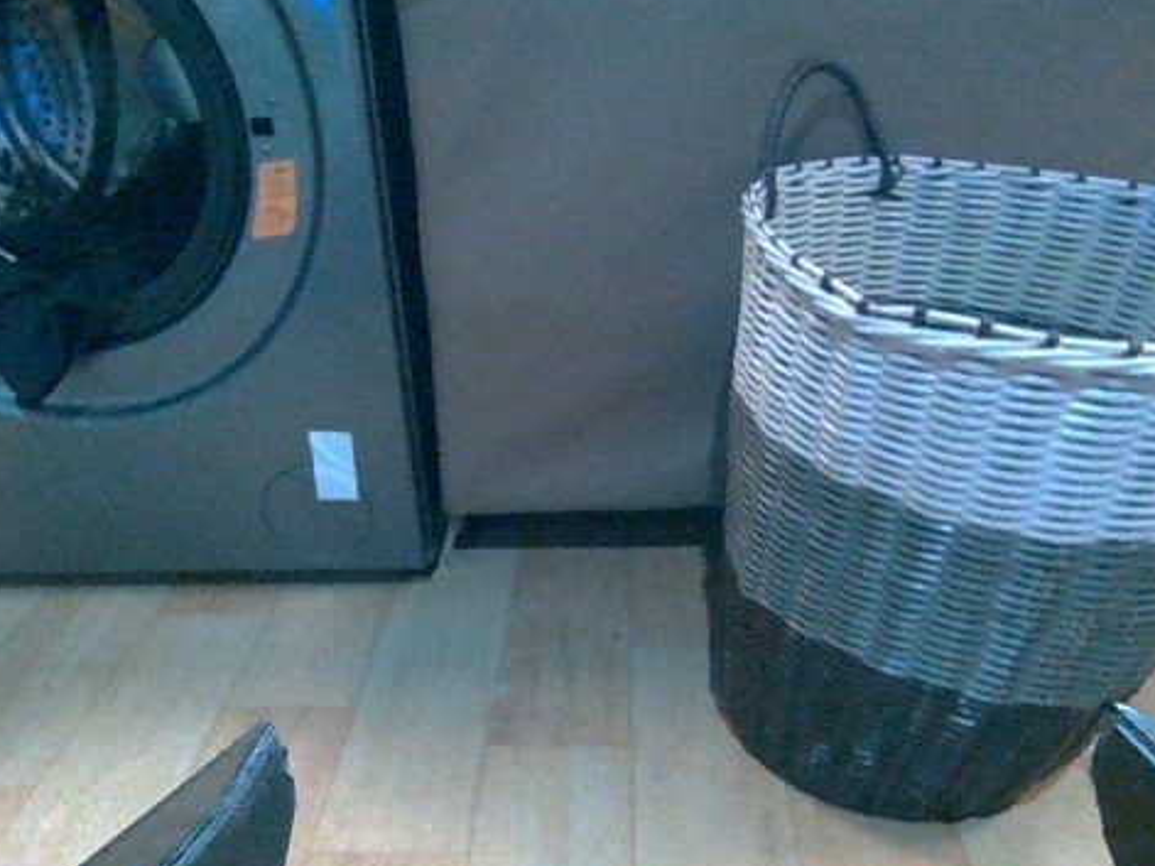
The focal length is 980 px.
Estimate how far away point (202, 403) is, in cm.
92.5
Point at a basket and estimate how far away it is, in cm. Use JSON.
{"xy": [1006, 486], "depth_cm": 59.4}
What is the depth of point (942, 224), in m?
0.84
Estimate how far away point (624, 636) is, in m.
0.98
